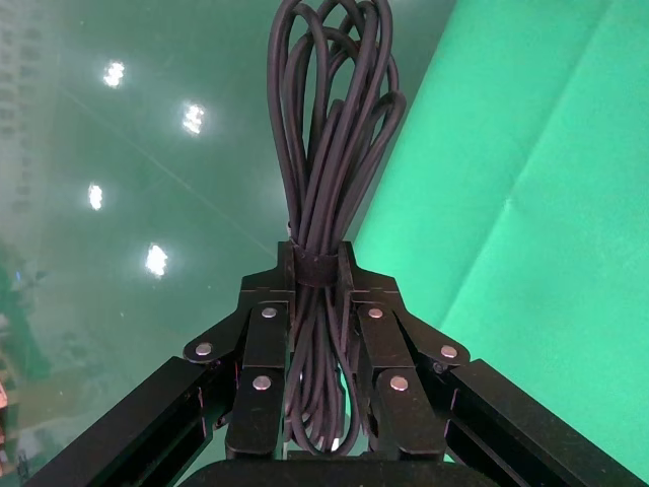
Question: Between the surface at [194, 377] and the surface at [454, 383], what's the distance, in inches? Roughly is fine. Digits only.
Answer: 2

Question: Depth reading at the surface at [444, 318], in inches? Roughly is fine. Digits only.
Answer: 17

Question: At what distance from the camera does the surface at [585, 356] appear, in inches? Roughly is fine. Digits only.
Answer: 14

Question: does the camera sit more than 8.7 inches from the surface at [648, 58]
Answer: yep

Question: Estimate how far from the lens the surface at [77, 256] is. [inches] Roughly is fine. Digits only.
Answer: 35

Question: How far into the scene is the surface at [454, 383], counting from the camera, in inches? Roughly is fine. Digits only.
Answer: 4

